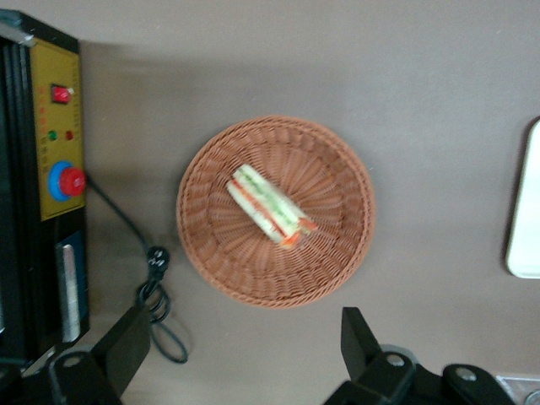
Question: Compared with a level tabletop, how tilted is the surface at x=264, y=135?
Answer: 59 degrees

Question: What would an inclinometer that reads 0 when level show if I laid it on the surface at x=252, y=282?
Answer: 57 degrees

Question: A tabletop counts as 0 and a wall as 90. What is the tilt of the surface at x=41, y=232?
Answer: 88 degrees

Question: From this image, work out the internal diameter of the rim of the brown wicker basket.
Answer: 27 cm

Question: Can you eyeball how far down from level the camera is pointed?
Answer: 79 degrees

